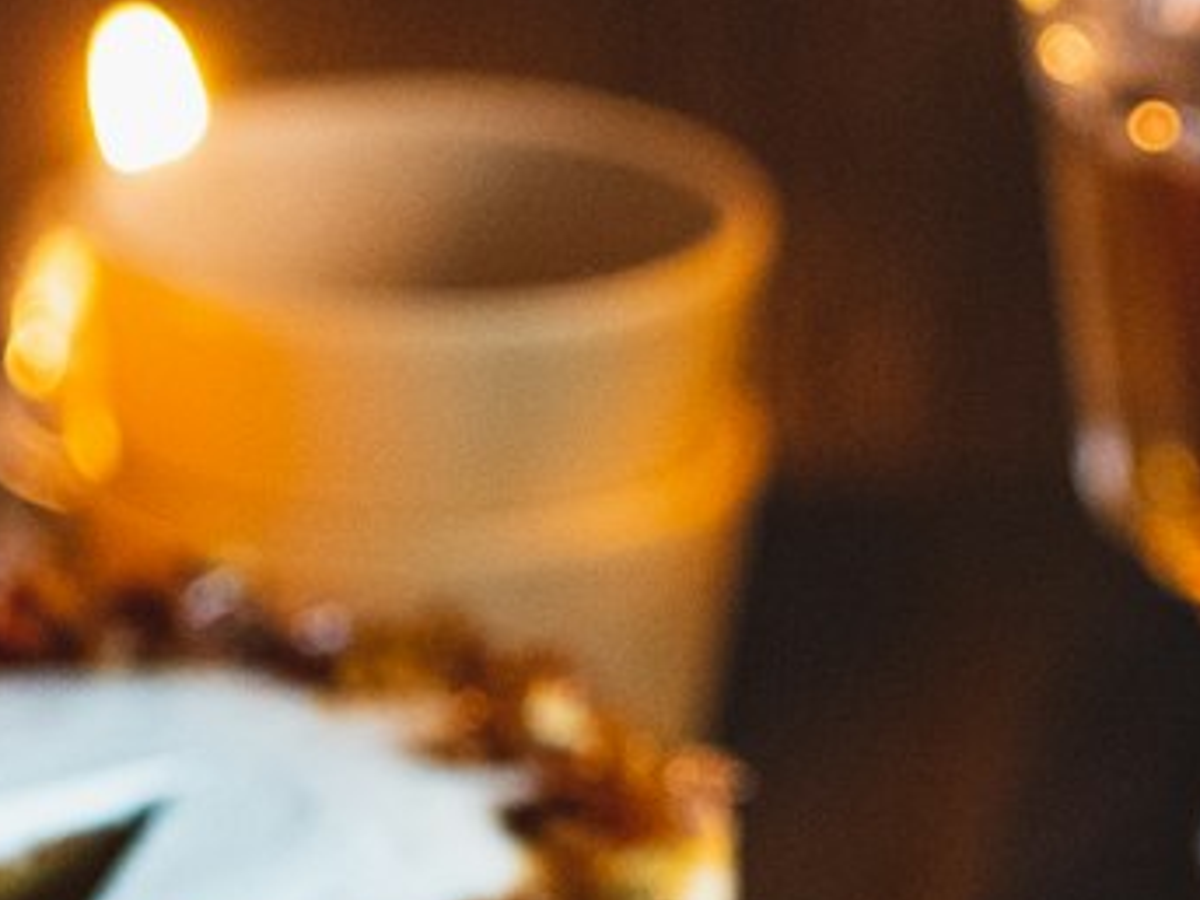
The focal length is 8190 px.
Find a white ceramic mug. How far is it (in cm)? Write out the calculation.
Location: (425, 362)
Edge pixels: (15, 274), (767, 435)
Apparent span = sqrt((767 - 15)^2 + (435 - 274)^2) = 769 px
Physical span: about 11.1 cm
Distance = focal length * physical span / apparent span = 8190 * 11.1 / 769 = 118.2 cm
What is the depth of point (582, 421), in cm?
116.5
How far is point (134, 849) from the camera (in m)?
1.00
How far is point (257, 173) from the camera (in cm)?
122.5
